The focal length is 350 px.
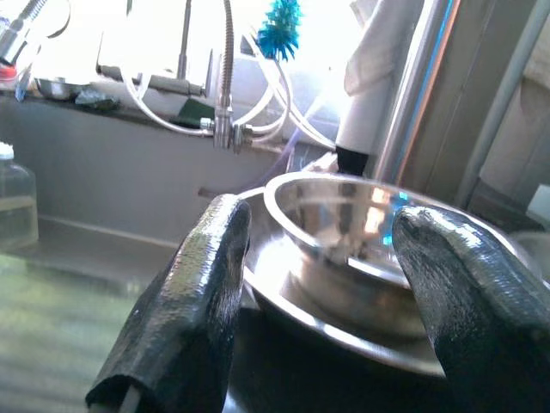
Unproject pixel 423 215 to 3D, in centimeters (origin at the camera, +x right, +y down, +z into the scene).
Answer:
(3.7, 0.4, 8.5)

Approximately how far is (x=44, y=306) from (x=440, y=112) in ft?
1.20

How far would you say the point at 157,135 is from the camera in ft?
1.95

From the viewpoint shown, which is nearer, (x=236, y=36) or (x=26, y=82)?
(x=236, y=36)

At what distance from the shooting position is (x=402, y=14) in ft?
1.34

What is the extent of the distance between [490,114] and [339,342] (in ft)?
1.05

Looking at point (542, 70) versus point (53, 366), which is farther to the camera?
point (542, 70)

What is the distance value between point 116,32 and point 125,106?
0.12 m

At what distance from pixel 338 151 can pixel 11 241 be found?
22.19 inches

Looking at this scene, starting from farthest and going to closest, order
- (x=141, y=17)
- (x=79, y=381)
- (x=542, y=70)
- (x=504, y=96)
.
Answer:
(x=141, y=17), (x=542, y=70), (x=504, y=96), (x=79, y=381)

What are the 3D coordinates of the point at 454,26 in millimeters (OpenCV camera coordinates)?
(169, -166, 322)

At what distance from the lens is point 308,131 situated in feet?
1.83

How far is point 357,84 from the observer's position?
0.45 meters

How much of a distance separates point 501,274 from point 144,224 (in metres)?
0.67

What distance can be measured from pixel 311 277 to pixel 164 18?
56.0 centimetres

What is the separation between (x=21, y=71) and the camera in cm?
58.3

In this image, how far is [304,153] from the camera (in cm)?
53.7

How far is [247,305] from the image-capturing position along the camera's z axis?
17.9 centimetres

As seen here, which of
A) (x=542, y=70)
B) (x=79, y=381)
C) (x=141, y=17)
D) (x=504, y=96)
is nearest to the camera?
(x=79, y=381)

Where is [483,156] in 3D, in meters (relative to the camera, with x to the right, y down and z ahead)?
(0.222, -0.048, 0.363)

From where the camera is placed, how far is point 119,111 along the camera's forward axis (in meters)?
0.61

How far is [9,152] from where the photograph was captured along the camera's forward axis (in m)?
0.53

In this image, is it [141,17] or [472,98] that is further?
[141,17]
